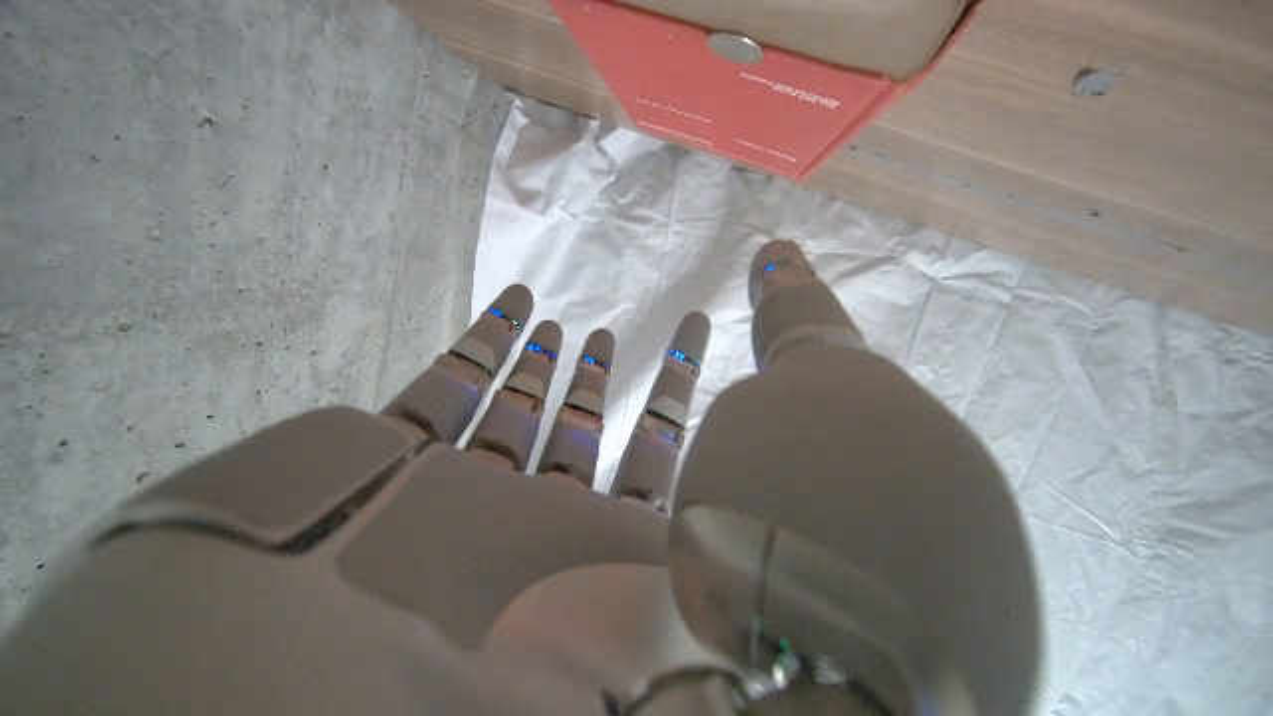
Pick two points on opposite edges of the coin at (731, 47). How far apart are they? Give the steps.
Physical span: about 2.1 cm
Edges: (711, 47), (760, 47)
Apparent span = 760 - 711 = 49 px
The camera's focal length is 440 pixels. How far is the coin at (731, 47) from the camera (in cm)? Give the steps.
Distance = focal length * physical span / apparent span = 440 * 2.1 / 49 = 18.9 cm
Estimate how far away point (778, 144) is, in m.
0.30
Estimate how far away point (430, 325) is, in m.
0.71
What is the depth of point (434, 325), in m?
0.72
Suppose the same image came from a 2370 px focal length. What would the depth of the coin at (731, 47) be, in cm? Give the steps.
Distance = focal length * physical span / apparent span = 2370 * 2.1 / 49 = 101.6 cm
